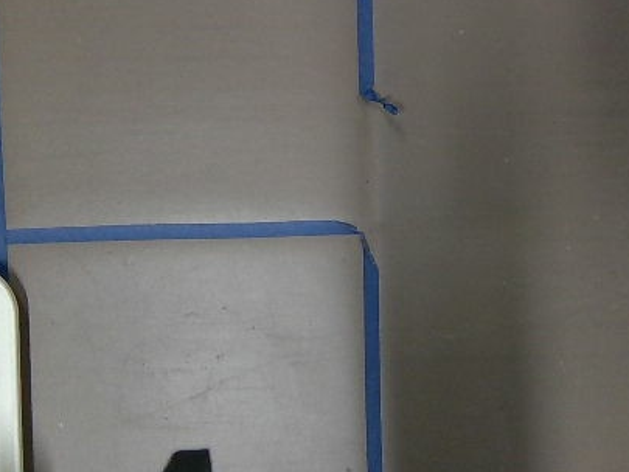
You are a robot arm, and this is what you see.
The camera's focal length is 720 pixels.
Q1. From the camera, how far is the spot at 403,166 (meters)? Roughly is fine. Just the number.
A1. 0.46

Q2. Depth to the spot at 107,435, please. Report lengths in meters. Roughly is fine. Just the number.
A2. 0.50

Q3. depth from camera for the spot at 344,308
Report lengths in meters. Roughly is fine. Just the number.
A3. 0.48

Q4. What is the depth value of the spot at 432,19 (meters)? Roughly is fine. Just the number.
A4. 0.45

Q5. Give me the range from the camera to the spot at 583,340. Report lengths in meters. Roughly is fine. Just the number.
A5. 0.47

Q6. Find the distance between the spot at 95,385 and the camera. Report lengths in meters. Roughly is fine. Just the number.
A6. 0.49

